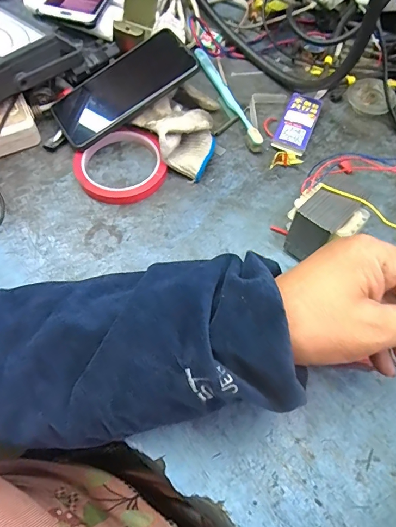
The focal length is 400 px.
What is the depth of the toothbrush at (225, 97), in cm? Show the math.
Edge pixels: (195, 48), (260, 145)
Actual span parallel to the image plane ≈ 14.0 cm
Span in the image = √((260 - 195)² + (145 - 48)²) = 117 px
Distance = focal length × actual span / span in the image = 400 × 14.0 / 117 = 47.9 cm
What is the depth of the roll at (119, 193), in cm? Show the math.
Edge pixels: (72, 167), (167, 167)
Actual span parallel to the image plane ≈ 10.1 cm
Span in the image = 167 - 72 = 95 px
Distance = focal length × actual span / span in the image = 400 × 10.1 / 95 = 42.5 cm
